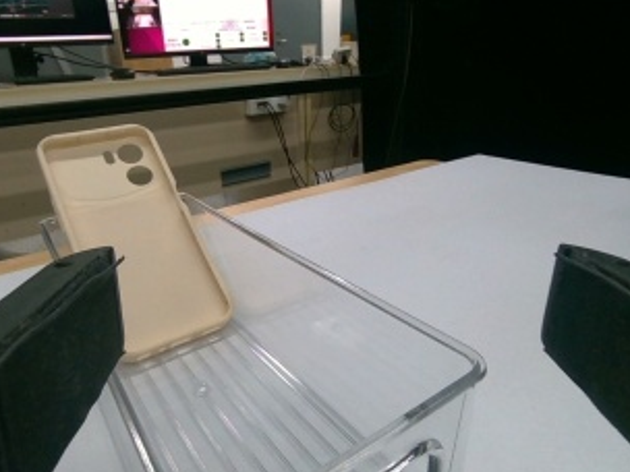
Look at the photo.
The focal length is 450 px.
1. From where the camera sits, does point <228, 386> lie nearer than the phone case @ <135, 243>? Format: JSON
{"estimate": true}
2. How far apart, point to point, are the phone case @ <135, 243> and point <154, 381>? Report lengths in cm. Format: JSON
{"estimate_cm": 10}
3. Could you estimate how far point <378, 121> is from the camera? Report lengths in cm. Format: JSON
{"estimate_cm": 159}
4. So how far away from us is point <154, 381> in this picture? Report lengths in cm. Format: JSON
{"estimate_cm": 24}
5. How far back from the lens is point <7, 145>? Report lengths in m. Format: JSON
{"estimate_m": 1.18}
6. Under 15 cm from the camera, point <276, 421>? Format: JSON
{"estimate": false}
